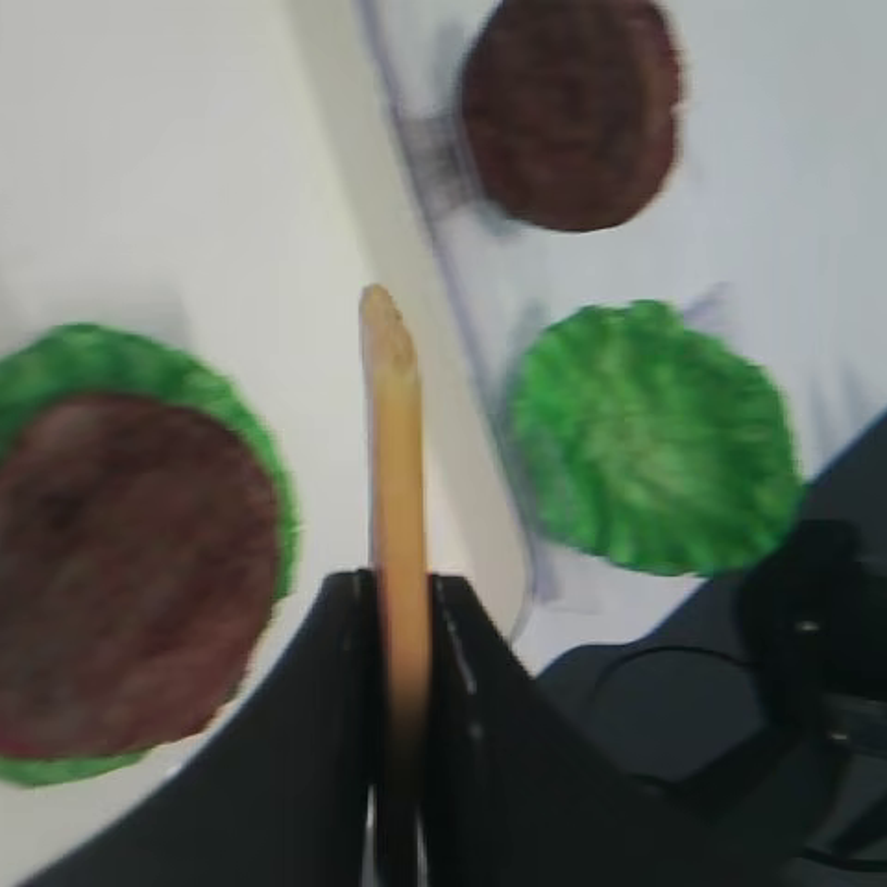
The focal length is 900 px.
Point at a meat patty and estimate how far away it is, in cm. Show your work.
Pixel: (98, 586)
Opposite edges: (13, 756), (187, 408)
Size in the image = √((187 - 13)² + (756 - 408)²) = 389 px
Actual size ≈ 9.4 cm
Distance from the camera = focal length × actual size / size in the image = 900 × 9.4 / 389 = 21.7 cm
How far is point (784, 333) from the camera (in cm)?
49.6
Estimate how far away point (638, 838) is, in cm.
6.3
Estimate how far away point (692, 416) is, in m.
0.331
